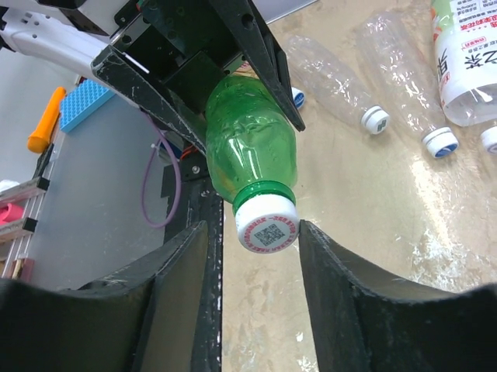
Pick the farther one: the green bottle or the white cap at (268, 222).
green bottle
For my lab report, what is the width of the green bottle, in cm? Round it.
5
Give me the width of the white cap at (268, 222), please. I need it in cm. Round it.
3
If I drew a straight line from the white cap at (268, 222) to the green bottle at (251, 136), how long would it be, in cm? Round it.
5
